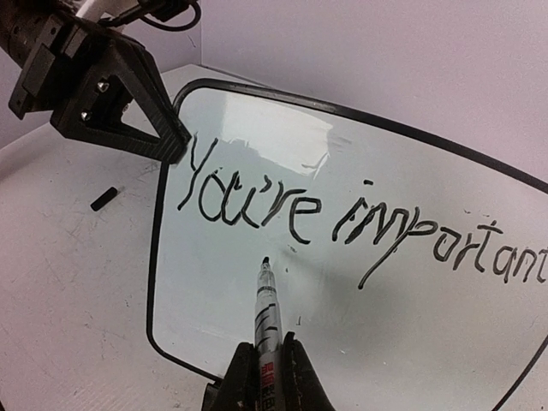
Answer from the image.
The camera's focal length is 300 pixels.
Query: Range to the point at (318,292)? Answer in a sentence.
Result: The distance between the camera and the point at (318,292) comes out to 16.7 cm.
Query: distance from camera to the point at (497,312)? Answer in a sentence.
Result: In this image, the depth of the point at (497,312) is roughly 13.7 cm.
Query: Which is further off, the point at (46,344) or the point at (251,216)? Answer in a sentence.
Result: Seen from the camera, of the point at (46,344) and the point at (251,216) the further one is the point at (46,344).
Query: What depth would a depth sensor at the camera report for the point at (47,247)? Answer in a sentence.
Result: The camera is separated from the point at (47,247) by 29.5 cm.
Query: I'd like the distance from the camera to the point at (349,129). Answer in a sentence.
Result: Seen from the camera, the point at (349,129) lies at a depth of 14.6 cm.
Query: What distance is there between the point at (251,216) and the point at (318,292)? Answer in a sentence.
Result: The point at (251,216) and the point at (318,292) sit about 6.0 cm from each other.
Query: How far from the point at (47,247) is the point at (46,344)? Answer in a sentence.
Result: Between the point at (46,344) and the point at (47,247), the distance is 13.0 cm.
